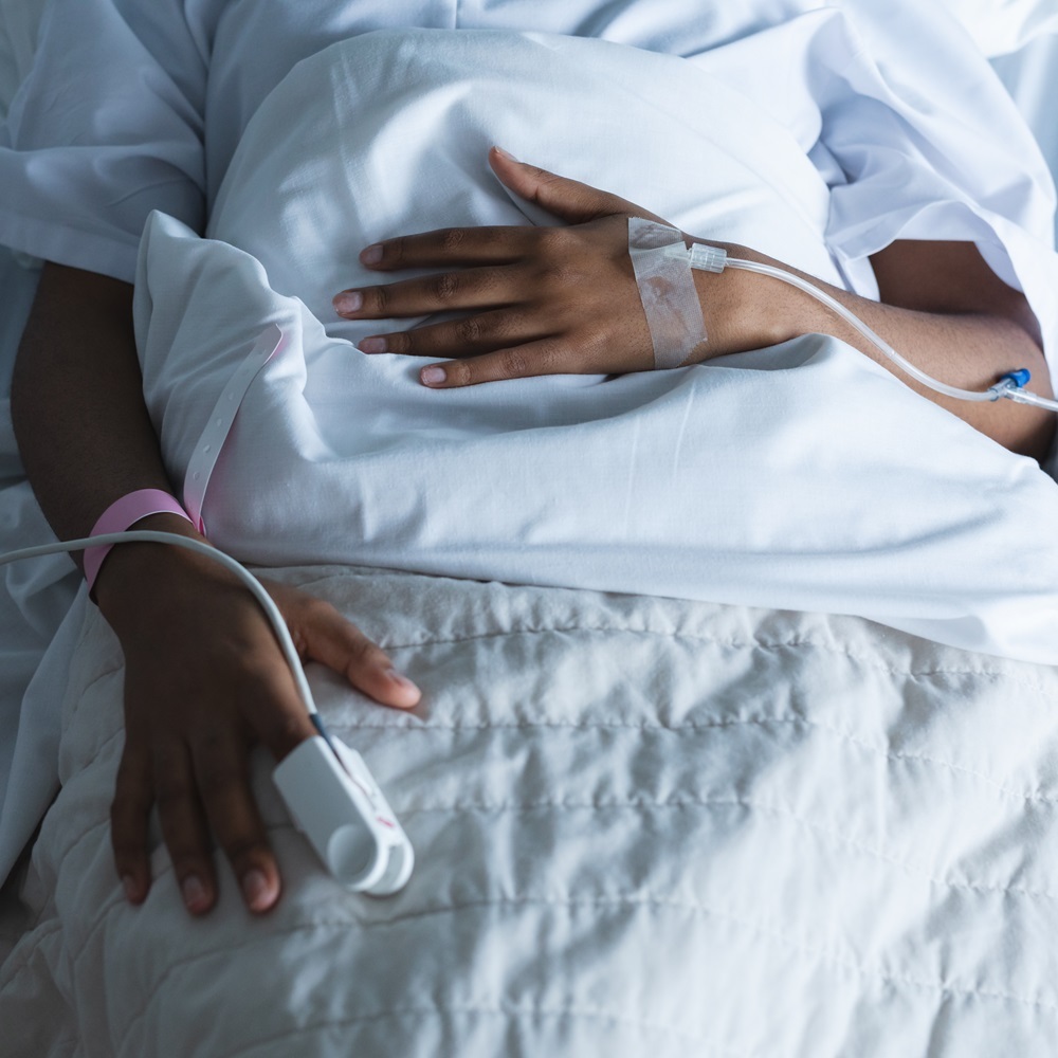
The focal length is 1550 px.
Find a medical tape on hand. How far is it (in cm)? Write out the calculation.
Position in the image: (666, 291)
Edges: (650, 220), (681, 363)
Apparent size = √((681 − 650)² + (363 − 220)²) = 146 px
Physical size ≈ 8.9 cm
Depth = focal length × physical size / apparent size = 1550 × 8.9 / 146 = 94.5 cm
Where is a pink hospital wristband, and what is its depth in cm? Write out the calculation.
Position in the image: (125, 521)
Edges: (85, 559), (162, 491)
Apparent size = √((162 − 85)² + (559 − 491)²) = 103 px
Physical size ≈ 5.8 cm
Depth = focal length × physical size / apparent size = 1550 × 5.8 / 103 = 87.3 cm
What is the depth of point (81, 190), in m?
1.043
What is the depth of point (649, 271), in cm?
94.2
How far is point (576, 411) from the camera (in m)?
0.891
